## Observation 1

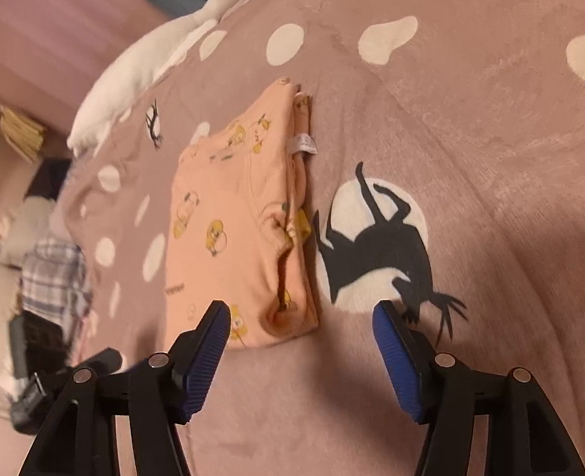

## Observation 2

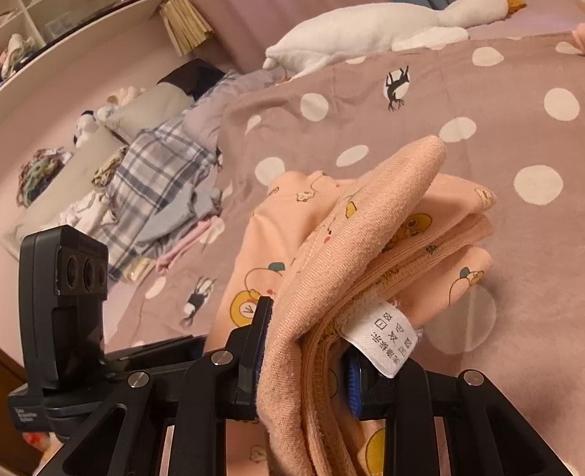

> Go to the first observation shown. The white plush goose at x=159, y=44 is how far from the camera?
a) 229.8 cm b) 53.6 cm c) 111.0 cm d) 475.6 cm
b
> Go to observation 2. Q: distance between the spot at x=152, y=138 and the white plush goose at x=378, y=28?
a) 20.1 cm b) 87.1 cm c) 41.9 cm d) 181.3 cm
b
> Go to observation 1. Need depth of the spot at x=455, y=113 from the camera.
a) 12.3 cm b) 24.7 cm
a
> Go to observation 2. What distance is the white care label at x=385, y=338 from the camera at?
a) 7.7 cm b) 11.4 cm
a
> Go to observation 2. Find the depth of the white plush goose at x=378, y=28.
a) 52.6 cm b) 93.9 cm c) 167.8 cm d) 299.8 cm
a
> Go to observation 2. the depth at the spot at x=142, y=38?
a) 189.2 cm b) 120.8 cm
b
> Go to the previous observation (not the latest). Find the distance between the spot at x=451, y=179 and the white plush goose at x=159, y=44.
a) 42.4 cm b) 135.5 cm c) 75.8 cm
c
